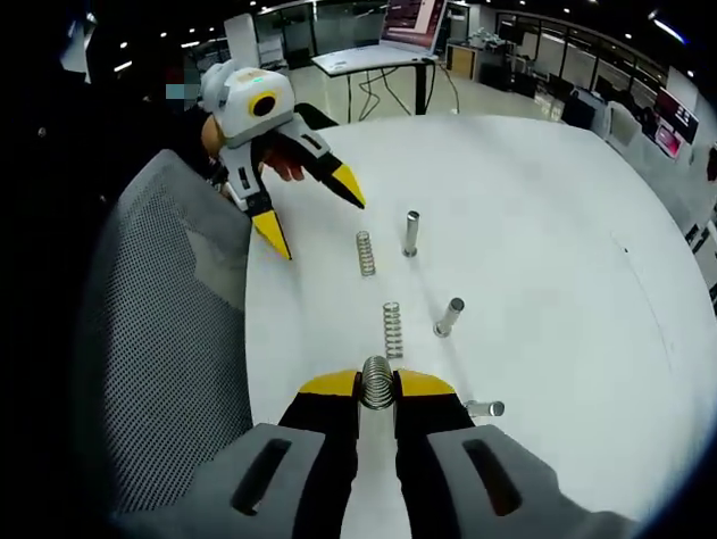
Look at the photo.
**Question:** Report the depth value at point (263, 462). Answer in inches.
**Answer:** Roughly 1.7 in.

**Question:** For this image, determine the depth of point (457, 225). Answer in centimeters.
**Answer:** Roughly 28.0 cm.

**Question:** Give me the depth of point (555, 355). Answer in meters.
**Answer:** Roughly 0.172 m.

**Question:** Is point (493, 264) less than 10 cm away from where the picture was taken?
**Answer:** Nope.

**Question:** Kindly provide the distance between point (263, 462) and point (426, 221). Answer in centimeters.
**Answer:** Roughly 29.0 cm.

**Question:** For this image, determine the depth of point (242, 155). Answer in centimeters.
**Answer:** Roughly 19.4 cm.

